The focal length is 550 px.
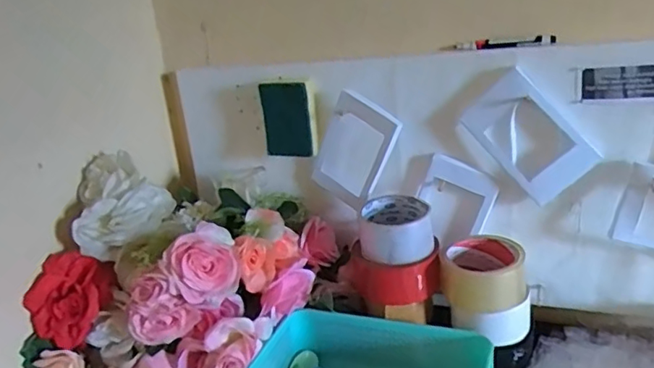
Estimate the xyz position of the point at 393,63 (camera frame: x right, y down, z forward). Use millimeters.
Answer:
(80, -146, 671)

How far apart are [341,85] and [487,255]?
0.921 ft

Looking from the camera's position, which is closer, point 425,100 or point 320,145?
point 425,100

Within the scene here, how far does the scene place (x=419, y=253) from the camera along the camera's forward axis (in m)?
0.634

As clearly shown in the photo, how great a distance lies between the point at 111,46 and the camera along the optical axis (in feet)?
2.501

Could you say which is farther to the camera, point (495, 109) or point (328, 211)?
point (328, 211)

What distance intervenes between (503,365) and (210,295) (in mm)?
343

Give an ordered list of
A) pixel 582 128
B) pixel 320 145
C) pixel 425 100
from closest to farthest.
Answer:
pixel 582 128
pixel 425 100
pixel 320 145

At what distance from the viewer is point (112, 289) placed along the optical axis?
2.218 feet

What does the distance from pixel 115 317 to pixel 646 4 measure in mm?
754

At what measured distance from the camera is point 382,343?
68.3 cm

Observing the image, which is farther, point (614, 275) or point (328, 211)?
point (328, 211)

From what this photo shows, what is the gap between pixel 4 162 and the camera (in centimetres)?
56.4

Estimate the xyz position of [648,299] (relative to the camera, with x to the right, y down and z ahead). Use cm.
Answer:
(37.7, 13.5, 64.8)

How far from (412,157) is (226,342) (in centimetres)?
32.5

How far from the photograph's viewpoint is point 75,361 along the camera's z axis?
2.143 ft

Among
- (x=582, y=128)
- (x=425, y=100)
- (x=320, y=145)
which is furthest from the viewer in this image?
(x=320, y=145)

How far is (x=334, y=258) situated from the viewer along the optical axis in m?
0.745

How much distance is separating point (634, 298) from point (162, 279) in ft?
1.782

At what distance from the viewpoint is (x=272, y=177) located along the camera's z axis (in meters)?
0.821

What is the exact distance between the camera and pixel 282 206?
2.427 ft

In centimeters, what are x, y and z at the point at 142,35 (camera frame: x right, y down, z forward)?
(-27.9, -22.5, 84.0)

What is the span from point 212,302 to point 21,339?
0.771 ft
